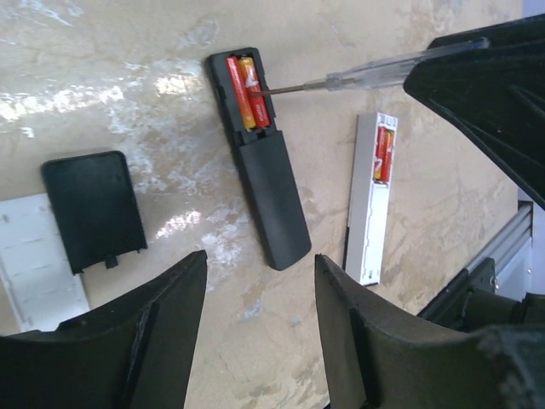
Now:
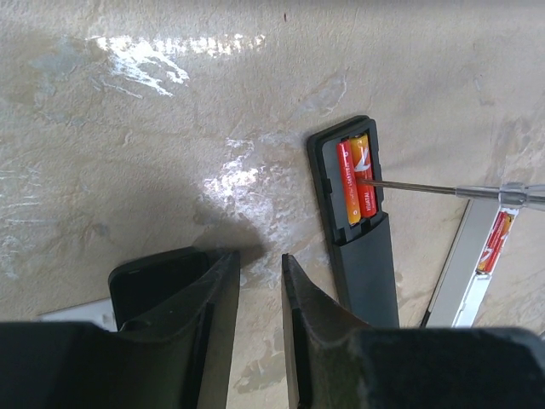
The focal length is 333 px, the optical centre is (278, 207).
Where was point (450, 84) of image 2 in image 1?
[310, 27]
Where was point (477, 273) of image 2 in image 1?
[374, 181]
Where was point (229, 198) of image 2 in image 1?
[136, 111]
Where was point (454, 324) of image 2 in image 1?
[367, 230]
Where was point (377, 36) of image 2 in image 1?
out of view
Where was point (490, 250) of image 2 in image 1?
[380, 160]
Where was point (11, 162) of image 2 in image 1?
out of view
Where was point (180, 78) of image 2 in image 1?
[76, 13]
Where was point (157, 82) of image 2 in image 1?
[59, 15]
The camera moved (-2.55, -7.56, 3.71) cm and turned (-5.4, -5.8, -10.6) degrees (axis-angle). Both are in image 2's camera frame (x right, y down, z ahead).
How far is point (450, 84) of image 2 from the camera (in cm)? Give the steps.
Match in image 1: (310, 27)
Lens distortion: small
Without the rotation = (310, 27) rotated by (5.4, 5.8, 10.6) degrees = (386, -7)
Shift in y = -7 − 84 = -91 px
Pixels from centre = -7 − 207 = -214 px
Depth = (focal length × move down − pixels from centre × move ahead) / shift = (333 × (-7.56) − (-214) × 3.71) / (-91) = (-2517.48 − (-793.94)) / (-91) = -1723.54 / (-91) = 18.9 cm
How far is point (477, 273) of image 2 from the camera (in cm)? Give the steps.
Match in image 1: (374, 181)
Lens distortion: small
Without the rotation = (374, 181) rotated by (5.4, 5.8, 10.6) degrees = (419, 170)
Shift in y = 170 − 273 = -103 px
Pixels from centre = 170 − 207 = -37 px
Depth = (focal length × move down − pixels from centre × move ahead) / shift = (333 × (-7.56) − (-37) × 3.71) / (-103) = (-2517.48 − (-137.27)) / (-103) = -2380.21 / (-103) = 23.1 cm
